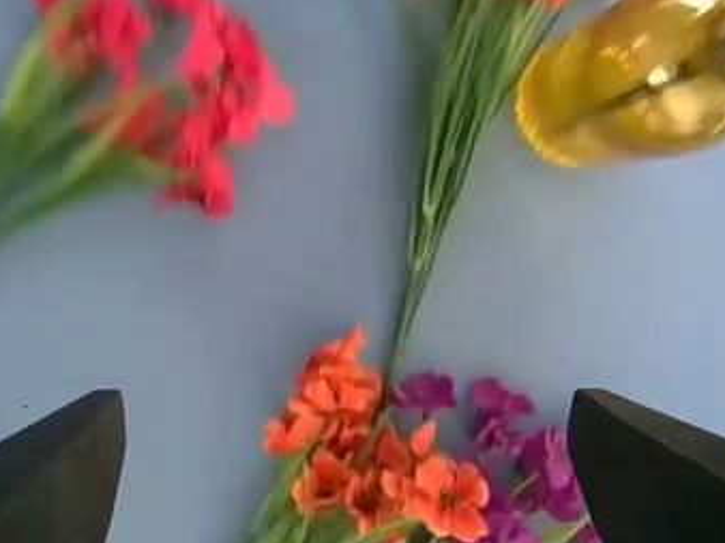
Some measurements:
(1) How far forward of the tool tip is the yellow vase at pixel (650,67), along the tool axis?
Solution: 16.5cm.
(2) Estimate the left/right move needed to align the gripper with the yellow vase at pixel (650,67).
Solution: 11.5cm to the right.
(3) Fingertips to the orange sprig at pixel (372,468): how far?
Solution: 21.8cm.
(4) Is it an upward or downward move in the gripper's image to point at the yellow vase at pixel (650,67)?
Solution: Up.
